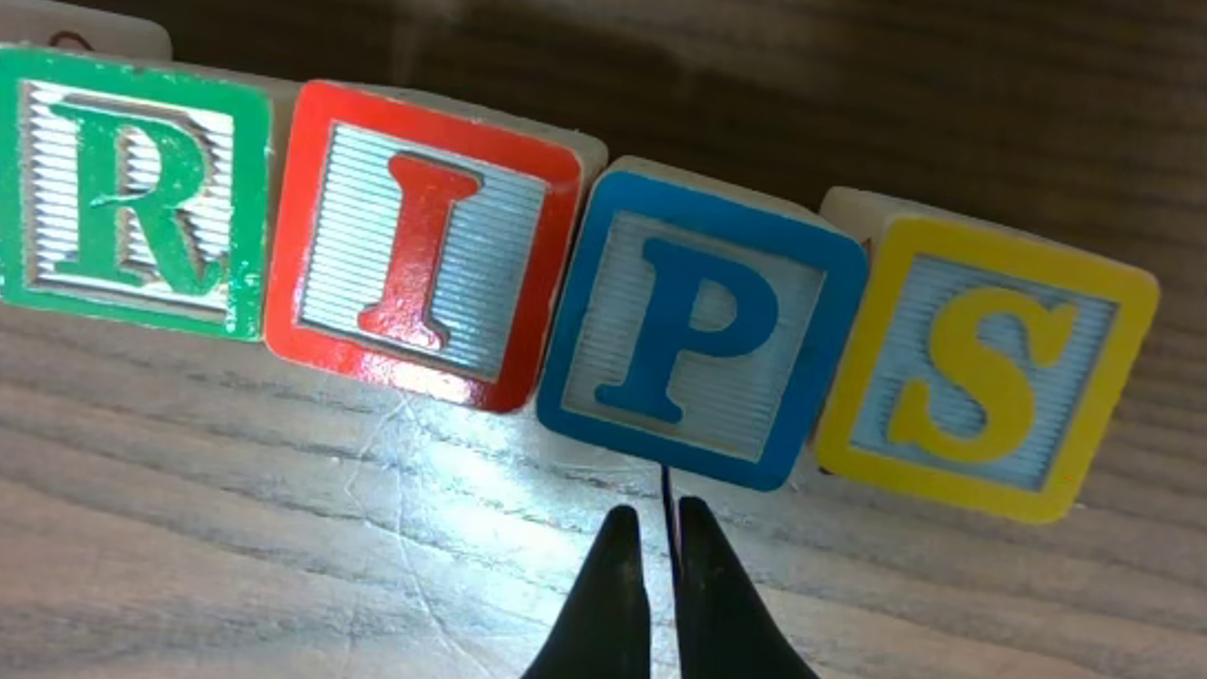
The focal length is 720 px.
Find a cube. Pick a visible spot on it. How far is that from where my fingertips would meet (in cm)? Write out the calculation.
Where the fingertips would meet: at (637, 567), depth: about 9.5 cm
Cube: at (717, 280), depth: about 7.5 cm
Ahead = object depth - fingertip depth = 7.5 - 9.5 = -2.0 cm
Right of the fingertips: about 0.8 cm
Down from the fingertips: about -3.7 cm
Total distance = sqrt(ahead^2 + right^2 + down^2) = sqrt((-2.0)^2 + 0.8^2 + (-3.7)^2) = 4.3 cm
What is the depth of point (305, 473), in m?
0.116
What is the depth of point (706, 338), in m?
0.076
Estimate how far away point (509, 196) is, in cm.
7.3
